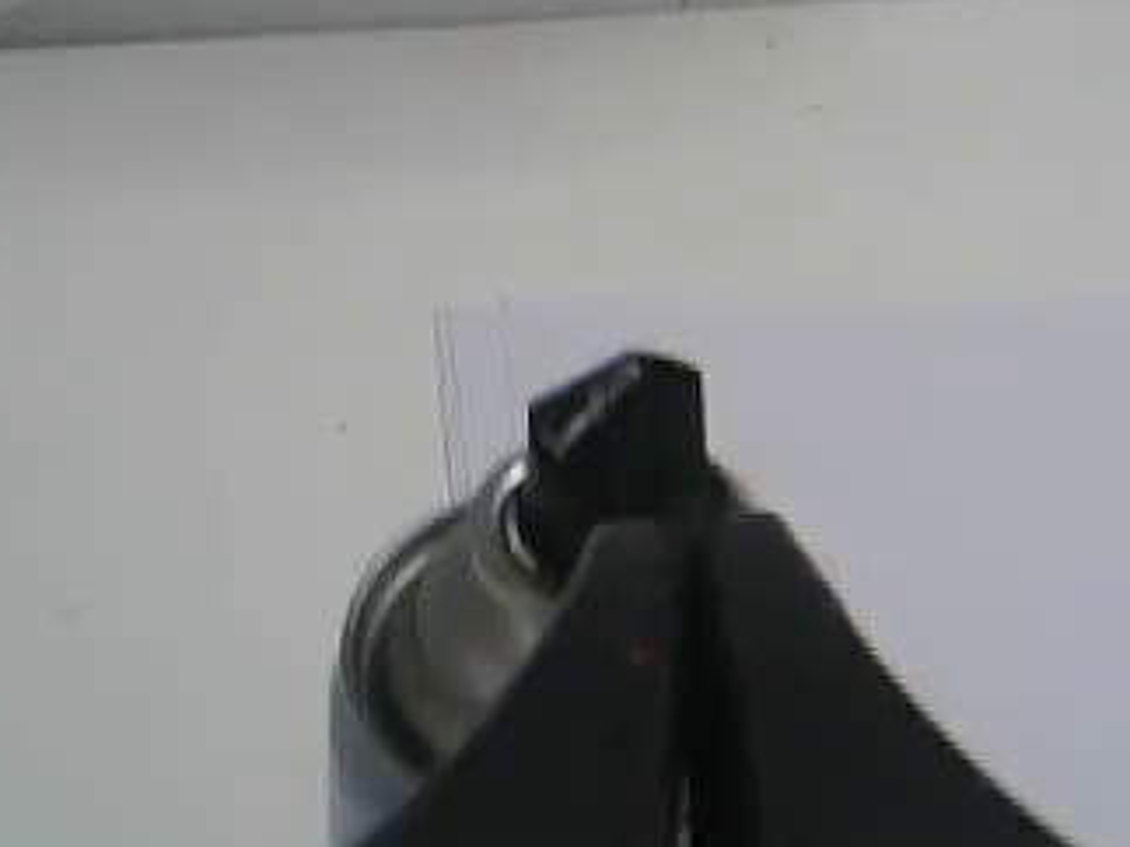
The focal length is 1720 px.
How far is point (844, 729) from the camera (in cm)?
8.8
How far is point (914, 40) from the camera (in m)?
0.659
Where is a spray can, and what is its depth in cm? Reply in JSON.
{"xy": [453, 610], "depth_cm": 18.0}
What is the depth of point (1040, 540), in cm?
41.1
